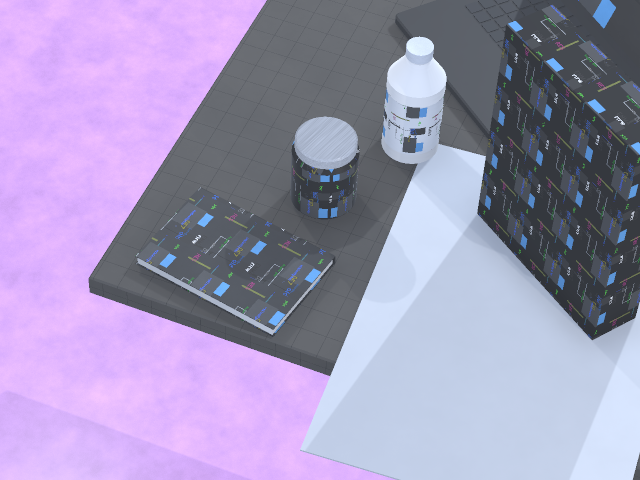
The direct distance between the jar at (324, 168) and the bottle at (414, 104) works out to 0.13 m.
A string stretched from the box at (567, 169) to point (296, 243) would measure 0.32 m.
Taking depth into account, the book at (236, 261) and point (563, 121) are 0.39 m apart.
